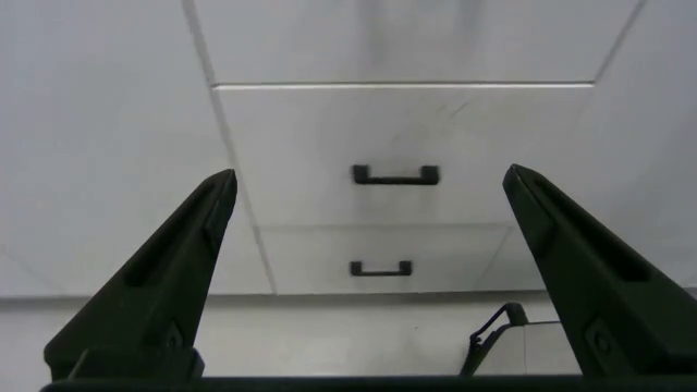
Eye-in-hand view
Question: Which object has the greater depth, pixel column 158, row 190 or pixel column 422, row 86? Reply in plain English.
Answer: Pixel column 158, row 190 lies farther out.

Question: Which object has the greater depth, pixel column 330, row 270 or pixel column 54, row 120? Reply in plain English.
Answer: Pixel column 330, row 270 lies farther out.

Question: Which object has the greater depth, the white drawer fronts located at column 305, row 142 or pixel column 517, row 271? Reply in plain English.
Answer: Pixel column 517, row 271 lies farther out.

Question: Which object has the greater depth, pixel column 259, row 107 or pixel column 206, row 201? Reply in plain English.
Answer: Pixel column 259, row 107 lies farther out.

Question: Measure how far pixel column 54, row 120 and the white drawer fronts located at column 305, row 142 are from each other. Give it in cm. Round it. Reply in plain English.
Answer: It comes to 25 centimeters.

